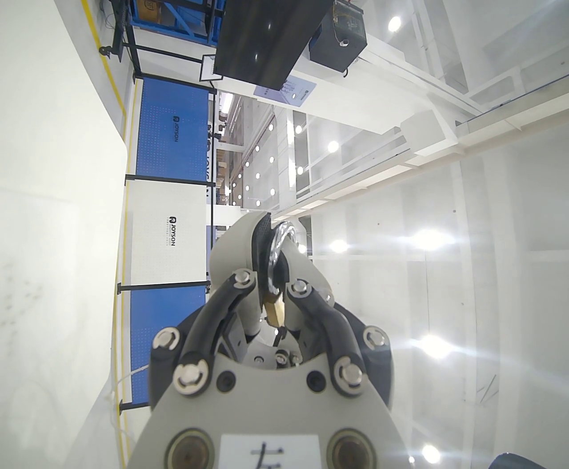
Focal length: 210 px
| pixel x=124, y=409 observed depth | 264 centimeters |
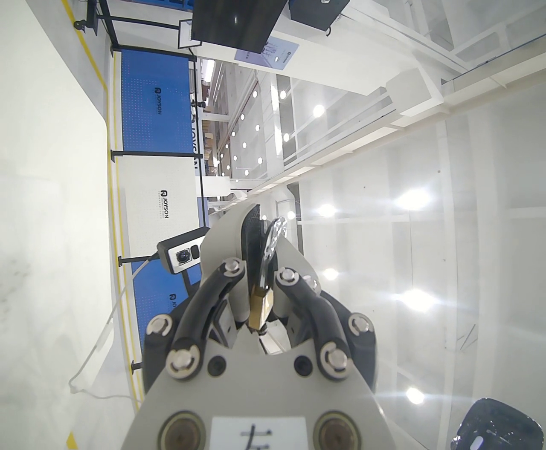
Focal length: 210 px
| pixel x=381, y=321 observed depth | 538 centimeters |
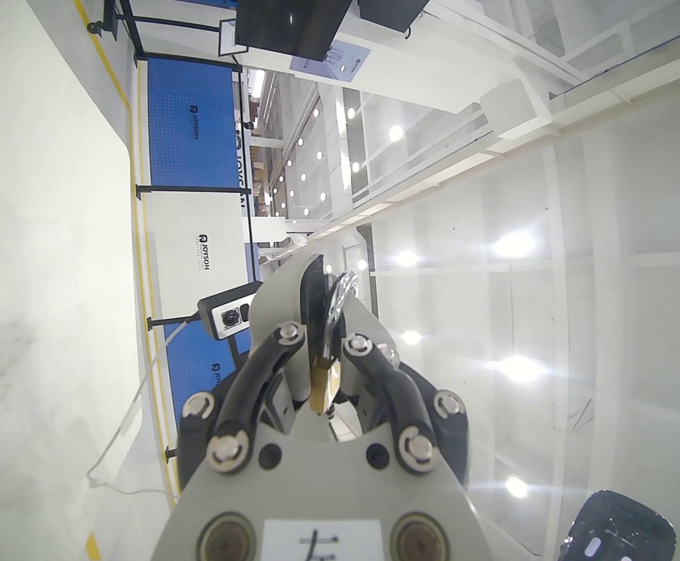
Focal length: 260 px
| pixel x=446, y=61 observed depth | 280 centimeters |
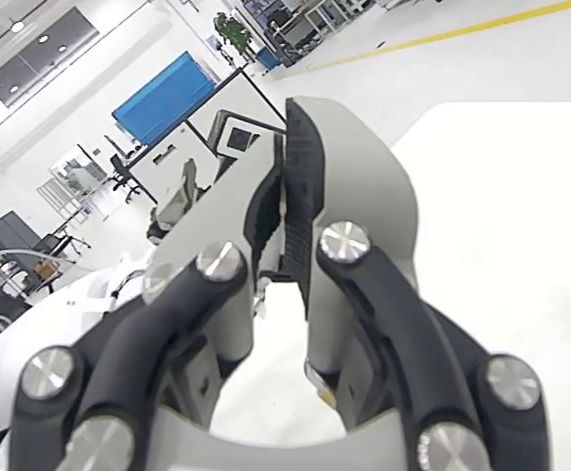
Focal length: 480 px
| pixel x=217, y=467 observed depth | 8 centimeters |
